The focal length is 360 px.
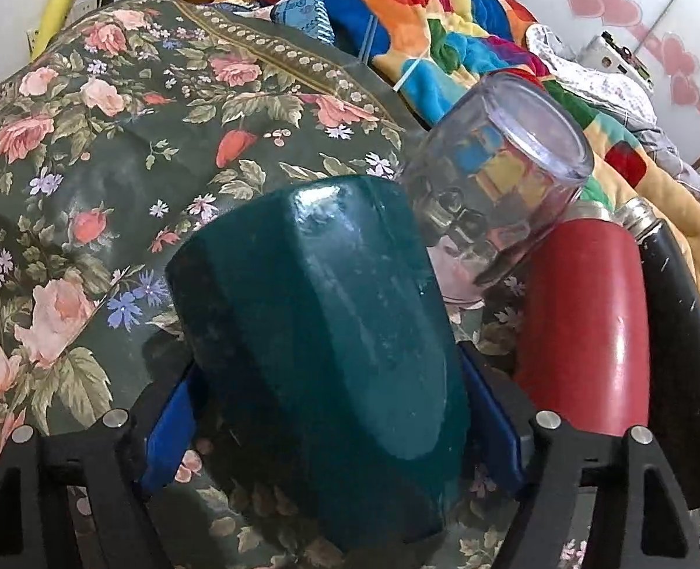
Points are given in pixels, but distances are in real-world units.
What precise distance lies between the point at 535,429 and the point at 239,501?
0.306 ft

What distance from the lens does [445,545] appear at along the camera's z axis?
0.362 feet

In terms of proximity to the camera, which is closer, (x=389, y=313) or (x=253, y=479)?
(x=389, y=313)

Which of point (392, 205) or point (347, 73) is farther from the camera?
point (347, 73)

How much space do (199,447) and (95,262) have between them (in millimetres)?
103

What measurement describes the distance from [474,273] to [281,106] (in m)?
0.13

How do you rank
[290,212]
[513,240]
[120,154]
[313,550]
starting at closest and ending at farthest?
1. [290,212]
2. [313,550]
3. [513,240]
4. [120,154]

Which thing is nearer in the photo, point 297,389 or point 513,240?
point 297,389

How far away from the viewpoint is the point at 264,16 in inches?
13.60

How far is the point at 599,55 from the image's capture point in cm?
104.6

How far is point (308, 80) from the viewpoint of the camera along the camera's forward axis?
317 millimetres

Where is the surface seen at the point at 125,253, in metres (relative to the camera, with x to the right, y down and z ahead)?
(-0.108, -0.013, 0.149)

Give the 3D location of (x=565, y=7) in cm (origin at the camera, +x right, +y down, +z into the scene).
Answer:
(112.7, -134.5, 114.9)

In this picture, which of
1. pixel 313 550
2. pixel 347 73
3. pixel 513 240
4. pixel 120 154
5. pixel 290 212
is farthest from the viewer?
pixel 347 73

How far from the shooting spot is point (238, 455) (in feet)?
0.35

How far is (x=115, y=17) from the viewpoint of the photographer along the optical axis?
0.24 meters

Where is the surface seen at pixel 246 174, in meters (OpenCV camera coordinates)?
(-0.046, -0.049, 0.150)

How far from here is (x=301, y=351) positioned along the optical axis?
6.8 centimetres

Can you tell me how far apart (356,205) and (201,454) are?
95mm

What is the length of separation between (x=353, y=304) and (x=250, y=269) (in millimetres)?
21

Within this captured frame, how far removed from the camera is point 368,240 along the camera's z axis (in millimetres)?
74

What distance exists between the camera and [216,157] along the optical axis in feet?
0.55

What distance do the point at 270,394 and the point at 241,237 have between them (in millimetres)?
33
